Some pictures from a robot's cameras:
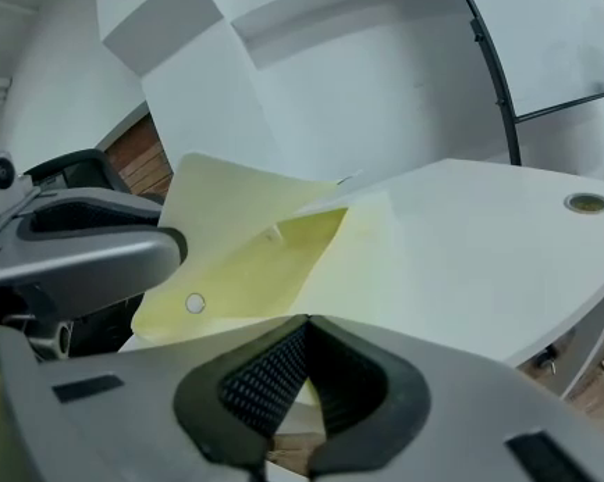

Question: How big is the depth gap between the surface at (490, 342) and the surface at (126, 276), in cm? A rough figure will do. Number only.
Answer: 4

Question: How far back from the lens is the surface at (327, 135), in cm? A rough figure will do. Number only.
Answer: 72

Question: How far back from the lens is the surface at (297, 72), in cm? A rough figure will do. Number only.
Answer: 63

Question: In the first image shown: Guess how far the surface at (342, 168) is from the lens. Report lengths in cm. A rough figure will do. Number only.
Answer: 76

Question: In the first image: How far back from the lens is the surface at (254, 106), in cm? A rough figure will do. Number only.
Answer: 56

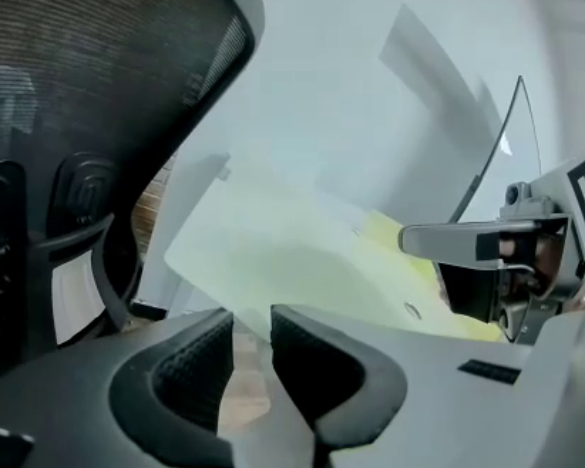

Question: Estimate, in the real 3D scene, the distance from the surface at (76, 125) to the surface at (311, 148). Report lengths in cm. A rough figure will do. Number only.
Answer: 55

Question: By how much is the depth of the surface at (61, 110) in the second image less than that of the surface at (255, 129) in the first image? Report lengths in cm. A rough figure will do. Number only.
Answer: 48

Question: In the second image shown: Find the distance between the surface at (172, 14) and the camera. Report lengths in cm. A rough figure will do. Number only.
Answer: 11

